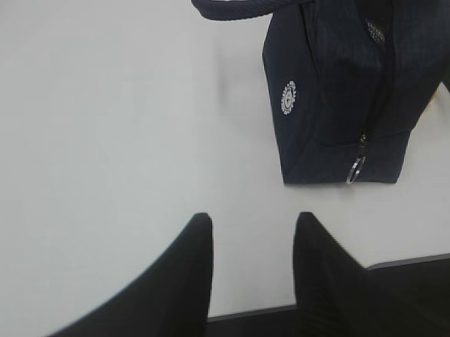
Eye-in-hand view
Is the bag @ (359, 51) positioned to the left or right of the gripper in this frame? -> right
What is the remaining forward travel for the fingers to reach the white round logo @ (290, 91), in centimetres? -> 27.7
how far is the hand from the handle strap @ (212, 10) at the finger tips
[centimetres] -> 26.0
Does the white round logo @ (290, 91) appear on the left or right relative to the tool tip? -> right
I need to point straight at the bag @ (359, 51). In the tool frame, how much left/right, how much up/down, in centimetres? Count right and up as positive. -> [8.1, 3.3]
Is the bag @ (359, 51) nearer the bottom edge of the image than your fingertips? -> no
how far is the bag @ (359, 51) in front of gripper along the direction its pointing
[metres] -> 0.188
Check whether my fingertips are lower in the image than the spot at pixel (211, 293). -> no
